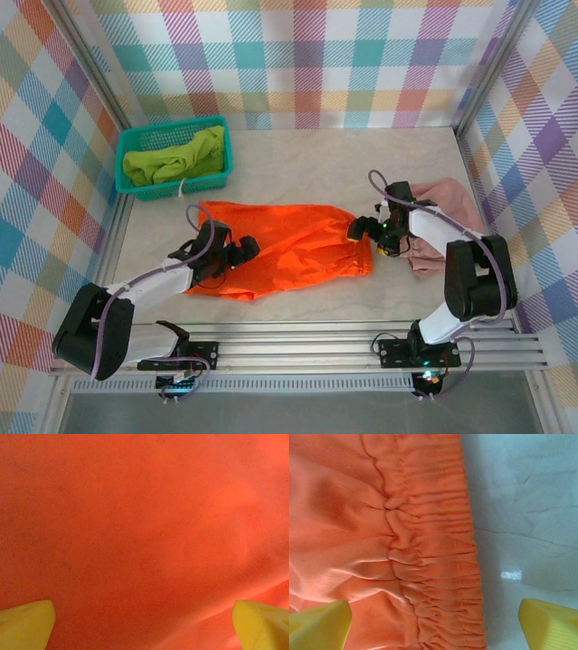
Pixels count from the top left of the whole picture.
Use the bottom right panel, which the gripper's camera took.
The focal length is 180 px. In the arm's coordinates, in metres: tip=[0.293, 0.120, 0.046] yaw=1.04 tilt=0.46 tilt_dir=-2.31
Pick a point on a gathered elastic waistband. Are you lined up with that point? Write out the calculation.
Gathered elastic waistband: at (438, 569)
Going straight down, the gripper lands at: (438, 602)
Error right in the image ≈ -0.001 m
Error up in the image ≈ 0.019 m
Image right, in the arm's axes = (cos(yaw), sin(yaw)) = (cos(1.04), sin(1.04)) = (0.506, 0.862)
Image up, in the arm's axes = (-sin(yaw), cos(yaw)) = (-0.862, 0.506)
Move = error right · image right + error up · image up = -0.001 · (0.506, 0.862) + 0.019 · (-0.862, 0.506) = (-0.017, 0.009) m
Goal = tip + move = (0.293, 0.120) + (-0.017, 0.009) = (0.276, 0.129) m
Length of the move = √((-0.017)² + 0.009²) = 0.019 m
Lined up (within 0.02 m)? 0.019 < 0.02, so yes
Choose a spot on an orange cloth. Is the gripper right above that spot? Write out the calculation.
Orange cloth: at (356, 524)
Going straight down, the gripper lands at: (438, 602)
Error right in the image ≈ -0.046 m
Error up in the image ≈ 0.041 m
Image right, in the arm's axes = (cos(yaw), sin(yaw)) = (cos(1.04), sin(1.04)) = (0.506, 0.862)
Image up, in the arm's axes = (-sin(yaw), cos(yaw)) = (-0.862, 0.506)
Move = error right · image right + error up · image up = -0.046 · (0.506, 0.862) + 0.041 · (-0.862, 0.506) = (-0.059, -0.019) m
Goal = tip + move = (0.293, 0.120) + (-0.059, -0.019) = (0.234, 0.101) m
Length of the move = √((-0.059)² + (-0.019)²) = 0.062 m
Lined up (within 0.02 m)? 0.062 ≥ 0.02, so no
